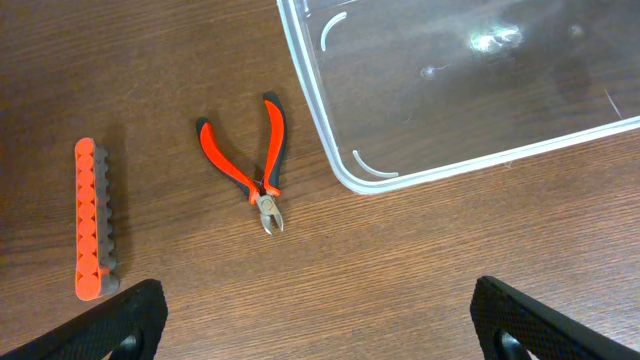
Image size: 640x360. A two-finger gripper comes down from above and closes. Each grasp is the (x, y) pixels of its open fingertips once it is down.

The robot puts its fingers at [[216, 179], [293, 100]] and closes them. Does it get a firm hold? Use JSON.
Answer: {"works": true}

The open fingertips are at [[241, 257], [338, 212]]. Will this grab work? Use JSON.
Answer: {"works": false, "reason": "slips"}

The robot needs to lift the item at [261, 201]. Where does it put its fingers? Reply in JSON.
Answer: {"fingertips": [[210, 176], [301, 134]]}

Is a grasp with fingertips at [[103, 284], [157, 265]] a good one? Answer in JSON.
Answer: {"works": false, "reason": "finger_hits_object"}

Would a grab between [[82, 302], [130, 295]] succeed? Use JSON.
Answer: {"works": false, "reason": "off_balance"}

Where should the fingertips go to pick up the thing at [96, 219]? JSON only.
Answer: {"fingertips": [[66, 240], [145, 244]]}

